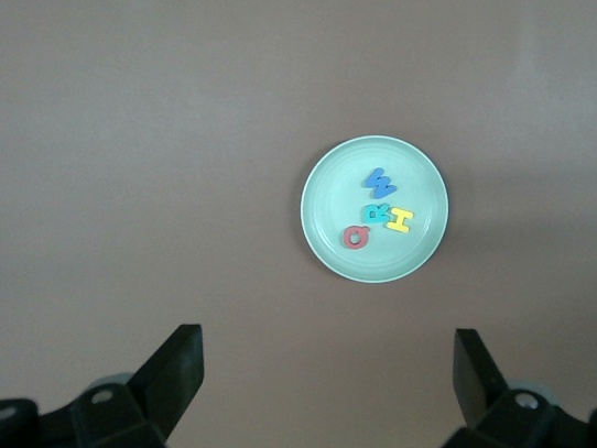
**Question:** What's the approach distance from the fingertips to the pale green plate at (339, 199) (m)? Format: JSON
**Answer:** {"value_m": 0.427}

